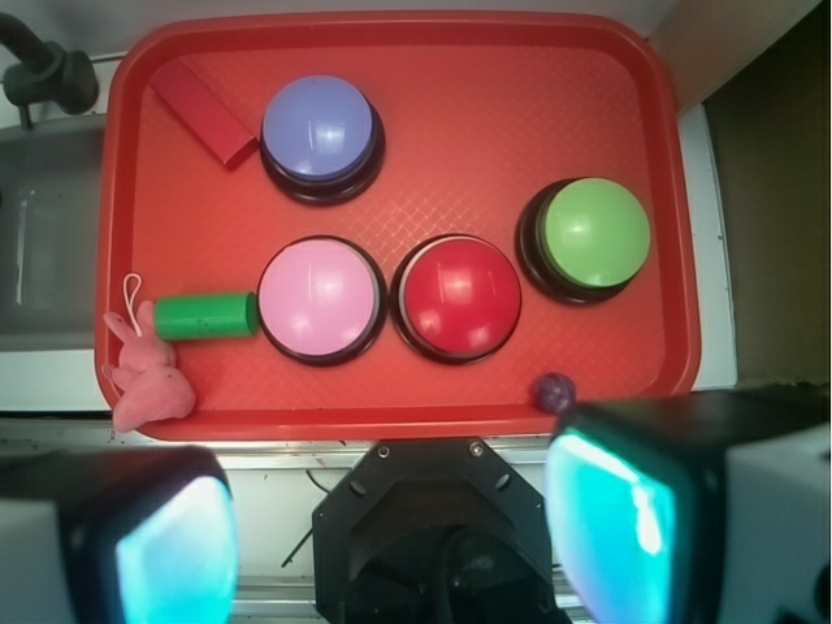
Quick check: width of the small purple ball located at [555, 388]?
3 centimetres
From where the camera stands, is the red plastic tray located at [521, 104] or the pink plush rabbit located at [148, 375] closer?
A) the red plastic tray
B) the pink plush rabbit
B
